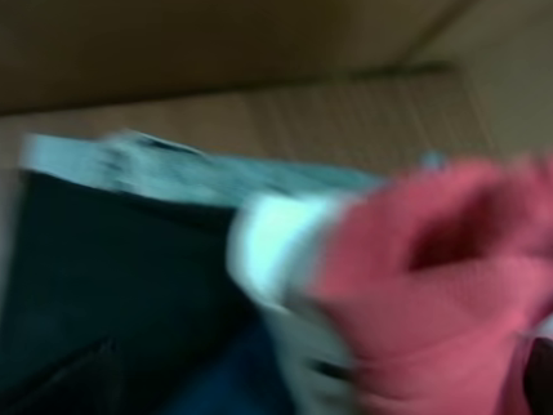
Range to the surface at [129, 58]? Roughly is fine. Approx. 234 mm
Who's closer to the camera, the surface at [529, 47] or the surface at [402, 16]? The surface at [402, 16]
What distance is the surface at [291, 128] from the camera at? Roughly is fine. Approx. 314 mm
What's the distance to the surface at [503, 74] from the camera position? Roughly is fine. Approx. 401 mm
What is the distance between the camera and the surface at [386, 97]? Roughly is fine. Approx. 371 mm
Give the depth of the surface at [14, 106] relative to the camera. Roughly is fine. Approx. 235 mm
